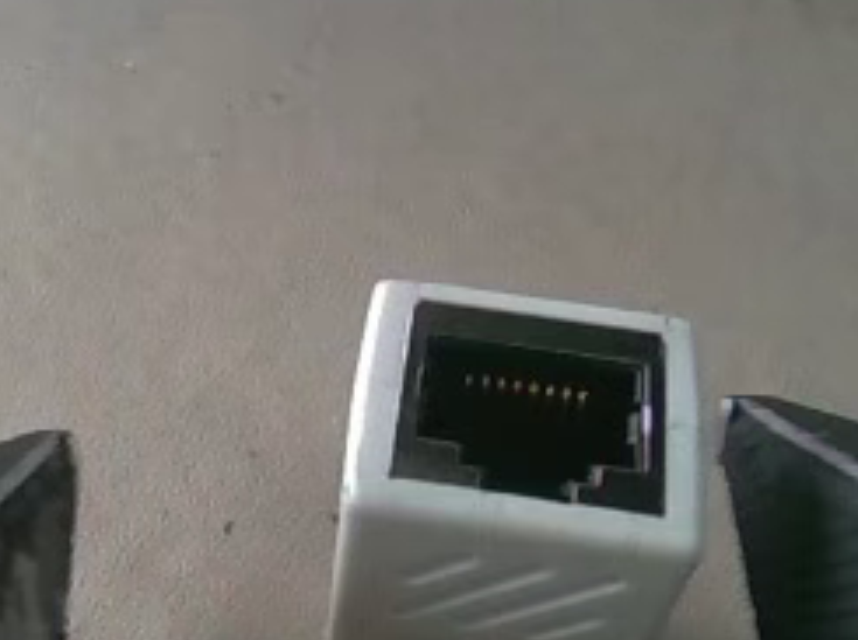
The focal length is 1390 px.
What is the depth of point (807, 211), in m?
0.14
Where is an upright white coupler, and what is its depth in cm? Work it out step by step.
Pixel: (516, 529)
Edges: (339, 519), (693, 565)
Size in pixels = sqrt((693 - 339)^2 + (565 - 519)^2) = 357 px
Physical size ≈ 2.1 cm
Distance = focal length * physical size / size in pixels = 1390 * 2.1 / 357 = 8.2 cm
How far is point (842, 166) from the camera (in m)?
0.14
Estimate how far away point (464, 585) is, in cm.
8.3
